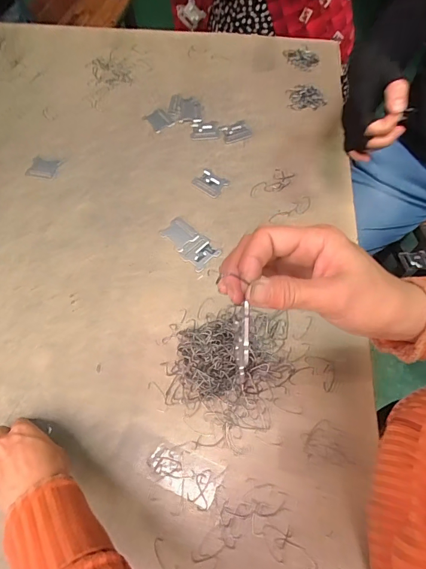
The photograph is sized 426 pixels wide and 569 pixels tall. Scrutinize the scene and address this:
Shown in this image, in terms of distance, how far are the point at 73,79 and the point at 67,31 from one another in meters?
0.139

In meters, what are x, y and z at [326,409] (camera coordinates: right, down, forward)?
(0.140, 0.155, 0.446)

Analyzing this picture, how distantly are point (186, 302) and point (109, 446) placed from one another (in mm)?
204

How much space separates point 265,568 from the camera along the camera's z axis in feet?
1.238

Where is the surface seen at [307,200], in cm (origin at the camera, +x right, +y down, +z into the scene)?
(15.4, -13.5, 58.5)

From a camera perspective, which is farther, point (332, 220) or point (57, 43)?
point (57, 43)

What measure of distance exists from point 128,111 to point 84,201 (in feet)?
0.686

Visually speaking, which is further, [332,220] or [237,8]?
[237,8]

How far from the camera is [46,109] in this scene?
68.0 cm

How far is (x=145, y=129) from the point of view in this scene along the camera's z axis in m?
0.656

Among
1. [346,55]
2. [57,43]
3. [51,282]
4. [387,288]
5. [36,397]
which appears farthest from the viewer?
[346,55]

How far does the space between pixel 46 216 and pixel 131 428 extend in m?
0.352

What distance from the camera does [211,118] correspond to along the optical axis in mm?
666

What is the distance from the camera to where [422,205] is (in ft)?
2.331

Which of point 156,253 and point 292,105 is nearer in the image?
point 156,253

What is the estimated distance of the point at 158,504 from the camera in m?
0.404

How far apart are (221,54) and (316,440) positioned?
0.742 meters

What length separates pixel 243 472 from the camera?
41.6 centimetres

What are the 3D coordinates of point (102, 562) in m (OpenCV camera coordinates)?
(-0.076, 0.191, 0.249)

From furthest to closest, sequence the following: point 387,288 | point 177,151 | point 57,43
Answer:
point 57,43 > point 177,151 > point 387,288

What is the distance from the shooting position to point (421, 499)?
0.254 metres

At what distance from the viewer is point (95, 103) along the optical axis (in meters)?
0.686

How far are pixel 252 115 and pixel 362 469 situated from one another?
59.8 cm
